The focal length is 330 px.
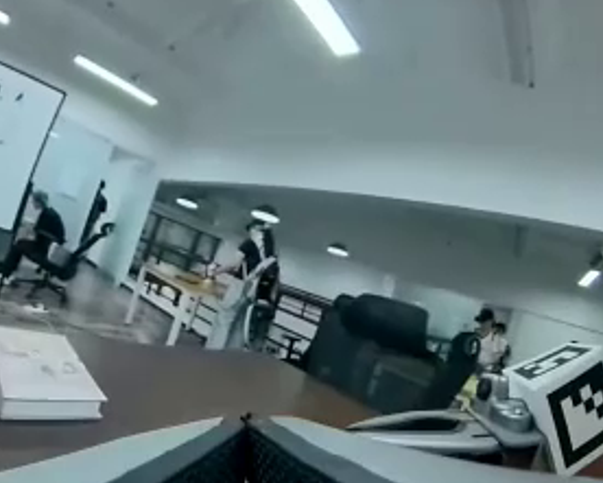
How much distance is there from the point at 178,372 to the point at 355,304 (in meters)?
0.76

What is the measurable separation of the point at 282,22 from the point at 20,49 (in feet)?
12.19

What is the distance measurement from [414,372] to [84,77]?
220.21 inches

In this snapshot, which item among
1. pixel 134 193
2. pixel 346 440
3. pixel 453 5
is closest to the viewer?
pixel 346 440

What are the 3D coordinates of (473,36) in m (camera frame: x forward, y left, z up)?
(2.638, -1.588, 1.811)

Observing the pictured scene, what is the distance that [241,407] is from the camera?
738 millimetres

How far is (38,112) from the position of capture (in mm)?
1452

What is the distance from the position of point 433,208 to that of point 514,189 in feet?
2.35

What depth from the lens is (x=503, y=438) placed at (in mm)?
184

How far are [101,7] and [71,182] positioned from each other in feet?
8.45

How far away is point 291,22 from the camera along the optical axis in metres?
3.25

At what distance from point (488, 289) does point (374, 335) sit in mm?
4935

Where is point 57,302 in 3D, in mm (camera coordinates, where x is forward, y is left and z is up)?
(2923, 2610, -666)

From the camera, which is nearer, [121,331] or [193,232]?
[121,331]

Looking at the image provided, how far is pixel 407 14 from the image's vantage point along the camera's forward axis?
105.79 inches

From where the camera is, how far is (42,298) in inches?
111.47

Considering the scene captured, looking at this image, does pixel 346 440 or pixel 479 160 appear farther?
pixel 479 160

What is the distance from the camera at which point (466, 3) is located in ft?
7.67

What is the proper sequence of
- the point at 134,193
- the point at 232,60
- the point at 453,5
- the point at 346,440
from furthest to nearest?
the point at 134,193
the point at 232,60
the point at 453,5
the point at 346,440

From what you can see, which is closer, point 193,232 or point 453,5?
point 453,5

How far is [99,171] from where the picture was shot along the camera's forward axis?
454.2cm

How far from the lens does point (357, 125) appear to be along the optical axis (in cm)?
354.6

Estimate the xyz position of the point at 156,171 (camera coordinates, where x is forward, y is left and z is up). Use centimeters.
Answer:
(528.6, 247.9, 124.6)
